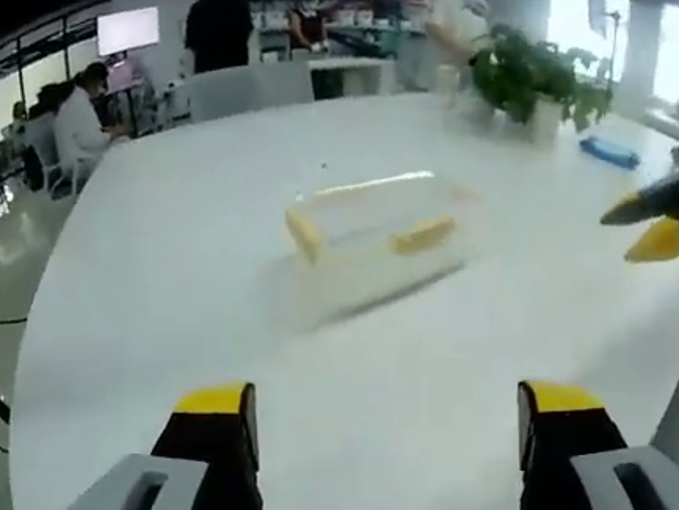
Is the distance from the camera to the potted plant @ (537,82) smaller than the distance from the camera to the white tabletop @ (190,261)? Nope
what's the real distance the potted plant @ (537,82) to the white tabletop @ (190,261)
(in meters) 0.773 m
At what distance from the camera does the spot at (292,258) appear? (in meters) 0.360 m
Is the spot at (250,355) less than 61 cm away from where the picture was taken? Yep
